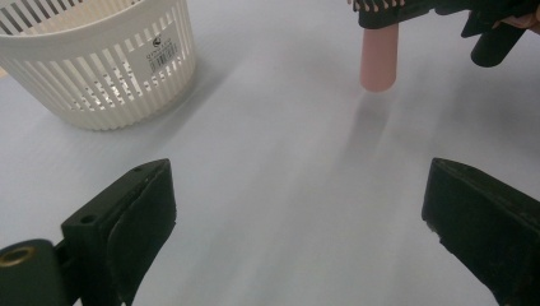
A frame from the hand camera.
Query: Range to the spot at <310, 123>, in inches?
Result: 10.3 inches
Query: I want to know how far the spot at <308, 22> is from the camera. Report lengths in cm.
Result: 34.7 centimeters
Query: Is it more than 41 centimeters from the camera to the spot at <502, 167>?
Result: no
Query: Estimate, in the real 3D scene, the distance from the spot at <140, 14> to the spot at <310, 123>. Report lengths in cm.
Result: 16.1 centimeters
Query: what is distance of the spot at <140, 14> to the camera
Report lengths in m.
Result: 0.190 meters
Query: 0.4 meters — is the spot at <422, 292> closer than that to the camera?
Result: yes
